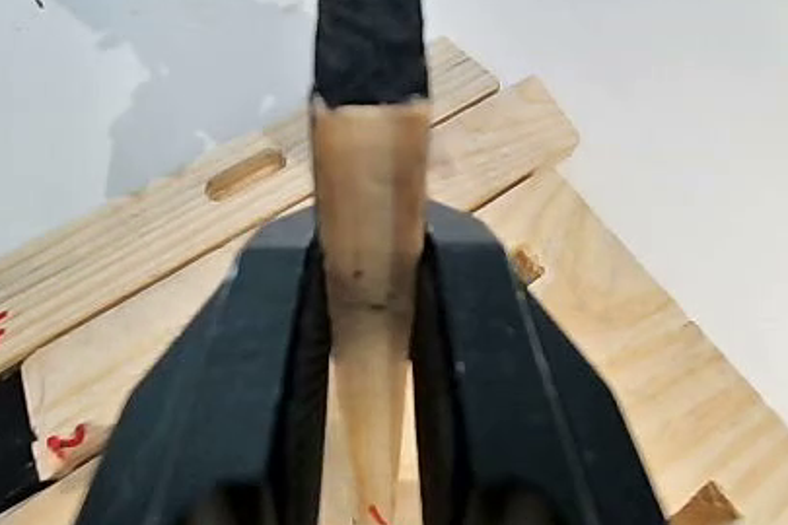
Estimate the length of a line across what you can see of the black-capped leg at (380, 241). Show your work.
True size ≈ 1.3 cm
Endpoints: (320, 241), (423, 241)
Size in pixels = 423 - 320 = 103 px
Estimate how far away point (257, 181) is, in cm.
21.6
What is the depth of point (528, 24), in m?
0.288
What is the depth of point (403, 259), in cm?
7.9
